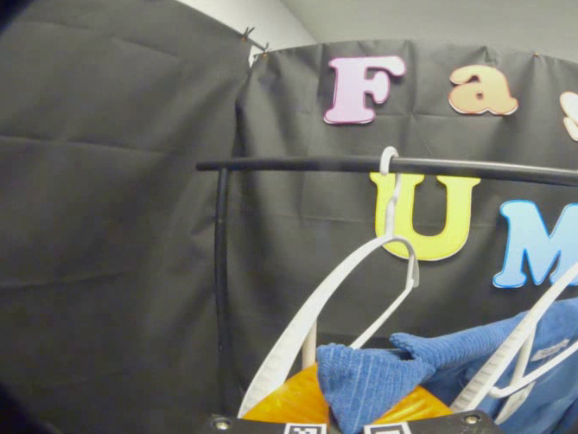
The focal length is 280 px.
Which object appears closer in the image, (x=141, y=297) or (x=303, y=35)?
(x=141, y=297)

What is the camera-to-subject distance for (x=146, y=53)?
729mm

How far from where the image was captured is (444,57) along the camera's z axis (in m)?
0.742

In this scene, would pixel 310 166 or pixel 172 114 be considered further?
pixel 172 114

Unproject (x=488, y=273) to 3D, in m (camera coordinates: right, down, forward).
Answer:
(0.564, 0.193, 0.627)

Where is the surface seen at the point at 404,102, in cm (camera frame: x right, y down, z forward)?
(37.9, -45.1, 80.9)

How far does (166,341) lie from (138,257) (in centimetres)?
33.2

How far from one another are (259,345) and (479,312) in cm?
75.6

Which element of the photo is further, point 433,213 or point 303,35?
point 303,35

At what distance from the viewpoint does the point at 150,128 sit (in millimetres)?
789

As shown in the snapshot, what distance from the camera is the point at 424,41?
30.74 inches

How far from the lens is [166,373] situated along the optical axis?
75.4 cm

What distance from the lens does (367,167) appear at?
0.256 m

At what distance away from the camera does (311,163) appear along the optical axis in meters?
0.296

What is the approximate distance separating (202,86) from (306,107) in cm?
42.5

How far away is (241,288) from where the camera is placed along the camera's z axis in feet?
3.103

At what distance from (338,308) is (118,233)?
2.320 feet
